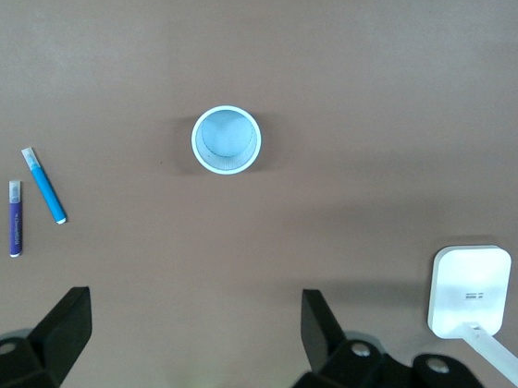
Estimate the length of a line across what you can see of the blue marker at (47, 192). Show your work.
True size: about 13.5 cm
Edge pixels: (25, 147), (63, 223)
Size in pixels = sqrt((63 - 25)^2 + (223 - 147)^2) = 85 px
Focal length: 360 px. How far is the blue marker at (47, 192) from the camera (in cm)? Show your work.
Depth = focal length * true size / size in pixels = 360 * 13.5 / 85 = 57.2 cm
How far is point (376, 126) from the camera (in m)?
0.555
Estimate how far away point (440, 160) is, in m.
0.565
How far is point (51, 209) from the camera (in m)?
0.579
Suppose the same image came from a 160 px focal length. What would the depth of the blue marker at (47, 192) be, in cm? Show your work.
Depth = focal length * true size / size in pixels = 160 * 13.5 / 85 = 25.4 cm
